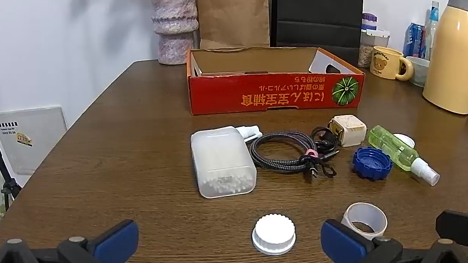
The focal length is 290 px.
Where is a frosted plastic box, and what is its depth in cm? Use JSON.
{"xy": [224, 167], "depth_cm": 30.5}
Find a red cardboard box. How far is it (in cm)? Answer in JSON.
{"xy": [243, 79], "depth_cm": 46.5}
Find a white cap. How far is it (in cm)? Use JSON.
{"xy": [420, 167], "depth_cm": 32.0}
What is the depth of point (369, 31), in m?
0.726
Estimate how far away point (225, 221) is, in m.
0.286
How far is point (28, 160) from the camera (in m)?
1.084
